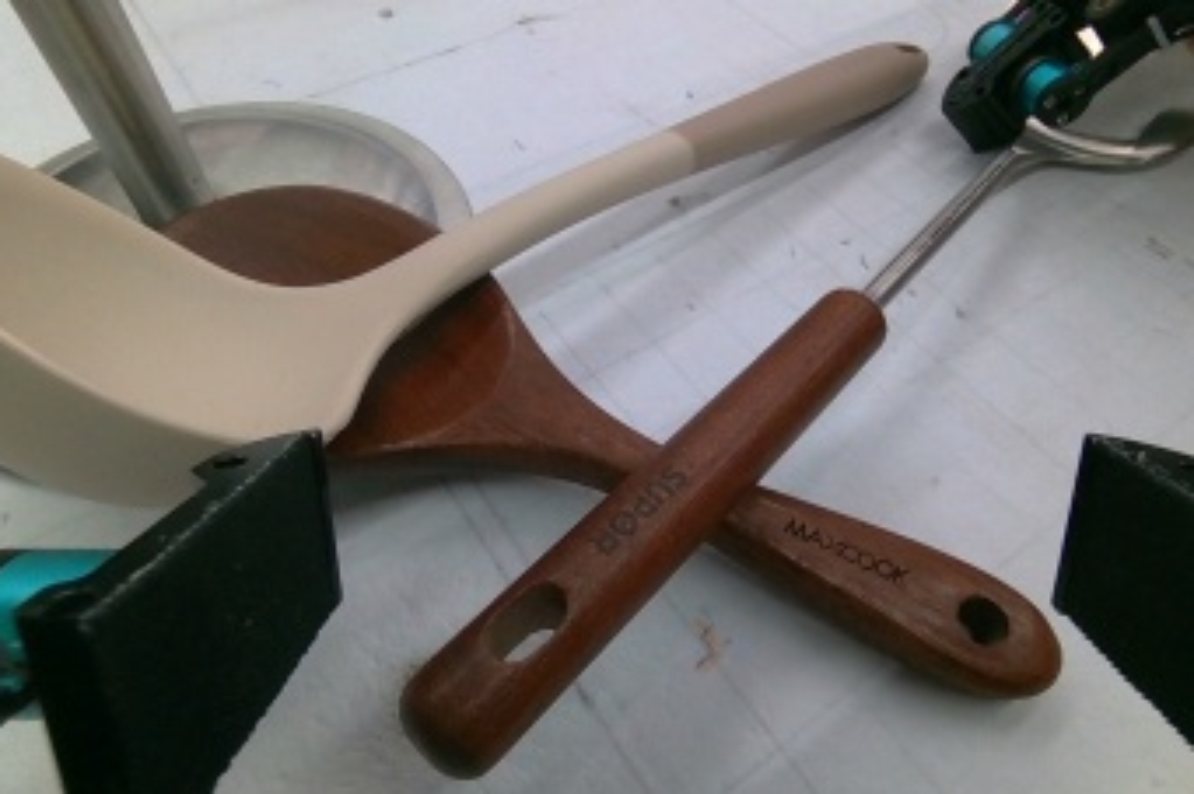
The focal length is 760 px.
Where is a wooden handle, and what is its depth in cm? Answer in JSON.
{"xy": [477, 694], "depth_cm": 11.8}
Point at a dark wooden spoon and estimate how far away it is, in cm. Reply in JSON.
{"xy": [474, 407], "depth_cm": 16.0}
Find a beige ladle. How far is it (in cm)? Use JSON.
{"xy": [103, 358], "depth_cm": 14.0}
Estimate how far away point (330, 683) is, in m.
0.15
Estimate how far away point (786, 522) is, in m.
0.15
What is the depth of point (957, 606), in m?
0.15
